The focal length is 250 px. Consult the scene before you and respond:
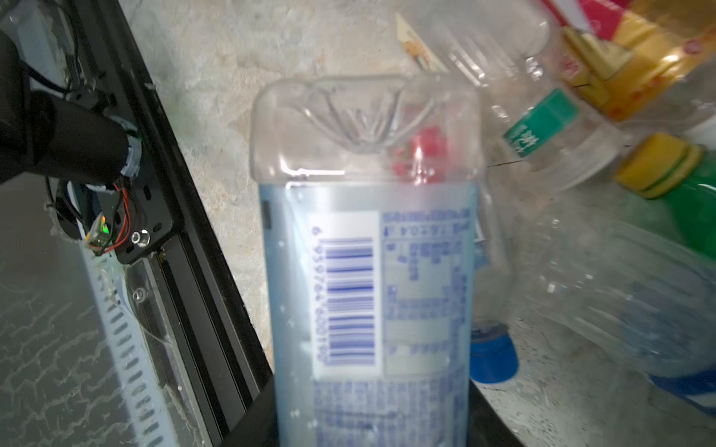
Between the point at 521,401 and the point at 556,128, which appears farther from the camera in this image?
the point at 521,401

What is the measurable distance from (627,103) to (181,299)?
1.165 feet

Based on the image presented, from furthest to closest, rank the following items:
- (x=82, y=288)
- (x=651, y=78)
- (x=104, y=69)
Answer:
1. (x=104, y=69)
2. (x=82, y=288)
3. (x=651, y=78)

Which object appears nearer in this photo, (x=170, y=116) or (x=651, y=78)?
(x=651, y=78)

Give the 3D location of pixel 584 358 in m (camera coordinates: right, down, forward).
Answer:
(0.138, 0.084, 0.161)

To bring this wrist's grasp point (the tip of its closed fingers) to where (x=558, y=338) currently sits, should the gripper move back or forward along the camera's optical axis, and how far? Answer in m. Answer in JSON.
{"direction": "forward", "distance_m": 0.071}

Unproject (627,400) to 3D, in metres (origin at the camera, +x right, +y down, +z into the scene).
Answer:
(0.159, 0.104, 0.154)

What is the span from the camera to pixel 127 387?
22.7 centimetres

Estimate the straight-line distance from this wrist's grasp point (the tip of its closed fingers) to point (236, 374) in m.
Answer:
0.174

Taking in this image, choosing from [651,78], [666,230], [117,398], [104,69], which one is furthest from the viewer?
[104,69]

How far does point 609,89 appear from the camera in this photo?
144 millimetres

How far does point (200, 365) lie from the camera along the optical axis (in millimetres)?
217

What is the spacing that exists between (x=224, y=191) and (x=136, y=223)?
0.290ft

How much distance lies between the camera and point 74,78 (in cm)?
27.7

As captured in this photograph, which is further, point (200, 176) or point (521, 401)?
point (200, 176)

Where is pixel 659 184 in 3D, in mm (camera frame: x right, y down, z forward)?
(159, -18, 137)

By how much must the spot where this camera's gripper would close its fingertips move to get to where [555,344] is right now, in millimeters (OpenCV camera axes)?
(124, 26, 71)

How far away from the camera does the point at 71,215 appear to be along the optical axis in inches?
9.96

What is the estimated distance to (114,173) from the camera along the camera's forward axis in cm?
23.0

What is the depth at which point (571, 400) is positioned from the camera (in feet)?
0.526

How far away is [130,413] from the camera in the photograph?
0.731 ft

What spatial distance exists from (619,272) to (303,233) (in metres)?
0.210

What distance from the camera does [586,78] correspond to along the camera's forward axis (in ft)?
0.491

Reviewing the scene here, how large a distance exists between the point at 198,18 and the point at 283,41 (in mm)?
108

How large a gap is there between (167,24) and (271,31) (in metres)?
0.131

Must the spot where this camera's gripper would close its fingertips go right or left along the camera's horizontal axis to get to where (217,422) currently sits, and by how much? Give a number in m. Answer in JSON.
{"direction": "left", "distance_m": 0.124}

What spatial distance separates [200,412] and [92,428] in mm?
115
